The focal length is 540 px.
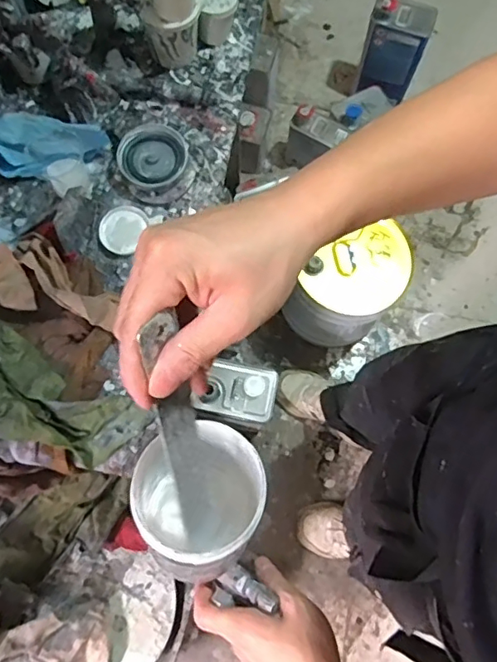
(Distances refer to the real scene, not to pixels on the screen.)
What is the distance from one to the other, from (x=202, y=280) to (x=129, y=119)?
1.924 feet

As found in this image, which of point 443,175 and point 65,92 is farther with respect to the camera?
point 65,92

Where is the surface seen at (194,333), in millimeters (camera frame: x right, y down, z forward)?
(-28, -1, 286)

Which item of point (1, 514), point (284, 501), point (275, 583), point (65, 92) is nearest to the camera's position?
point (275, 583)

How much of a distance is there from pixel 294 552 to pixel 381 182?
112.5 cm

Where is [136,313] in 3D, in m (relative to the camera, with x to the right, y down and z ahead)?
(-0.057, -0.011, 0.278)

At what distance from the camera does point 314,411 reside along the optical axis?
126.8 cm

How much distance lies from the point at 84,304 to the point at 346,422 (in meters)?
0.629

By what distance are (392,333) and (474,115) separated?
1101mm

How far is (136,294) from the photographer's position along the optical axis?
27.6 centimetres

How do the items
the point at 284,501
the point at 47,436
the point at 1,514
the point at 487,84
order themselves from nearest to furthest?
the point at 487,84 → the point at 47,436 → the point at 1,514 → the point at 284,501

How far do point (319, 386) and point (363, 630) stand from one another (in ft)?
1.673

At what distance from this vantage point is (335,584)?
1.252m

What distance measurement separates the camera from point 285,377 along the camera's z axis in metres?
1.293

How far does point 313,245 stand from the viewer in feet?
0.966

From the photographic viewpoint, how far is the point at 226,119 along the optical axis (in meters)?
0.774

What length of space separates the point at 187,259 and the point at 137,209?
0.493m

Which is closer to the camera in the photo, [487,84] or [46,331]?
[487,84]

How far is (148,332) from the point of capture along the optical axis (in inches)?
11.01

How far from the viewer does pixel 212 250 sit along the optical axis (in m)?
0.272

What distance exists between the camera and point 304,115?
126.2 cm

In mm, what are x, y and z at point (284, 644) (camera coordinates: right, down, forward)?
(28, 239, 455)

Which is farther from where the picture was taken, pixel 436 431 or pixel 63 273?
pixel 63 273
